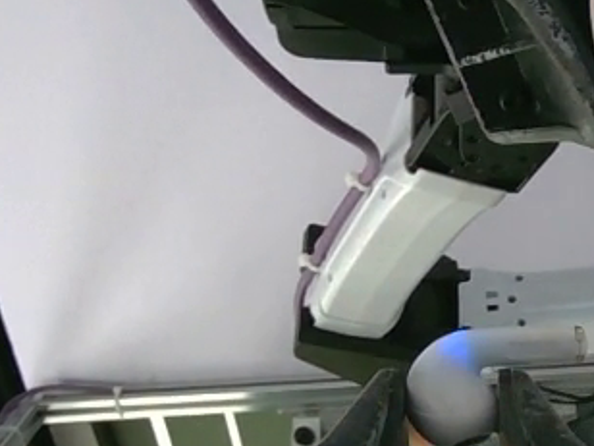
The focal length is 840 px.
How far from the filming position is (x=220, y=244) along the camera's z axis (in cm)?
95.3

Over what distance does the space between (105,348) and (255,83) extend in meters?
0.388

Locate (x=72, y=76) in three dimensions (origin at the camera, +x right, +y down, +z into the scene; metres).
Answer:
(-0.218, -0.146, 0.907)

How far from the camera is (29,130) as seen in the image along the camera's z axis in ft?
3.104

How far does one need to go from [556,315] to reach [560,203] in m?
0.340

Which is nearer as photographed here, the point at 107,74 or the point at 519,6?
the point at 519,6

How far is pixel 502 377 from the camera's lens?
5.23 inches

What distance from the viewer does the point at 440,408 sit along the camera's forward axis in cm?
13.0

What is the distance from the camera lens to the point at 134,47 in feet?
2.887

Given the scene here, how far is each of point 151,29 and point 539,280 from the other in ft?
1.594

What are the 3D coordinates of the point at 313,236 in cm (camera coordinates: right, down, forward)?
(1.4, 1.0, 57.0)

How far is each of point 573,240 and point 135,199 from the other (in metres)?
0.475

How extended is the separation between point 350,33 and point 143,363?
780 millimetres

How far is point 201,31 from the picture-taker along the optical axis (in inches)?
33.73

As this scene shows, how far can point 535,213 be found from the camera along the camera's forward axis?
2.832 ft

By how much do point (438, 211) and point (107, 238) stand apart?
619 millimetres

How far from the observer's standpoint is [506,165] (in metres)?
0.381

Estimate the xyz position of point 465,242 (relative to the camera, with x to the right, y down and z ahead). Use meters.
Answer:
(0.185, 0.021, 0.896)

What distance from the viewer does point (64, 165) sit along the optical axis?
3.127 feet
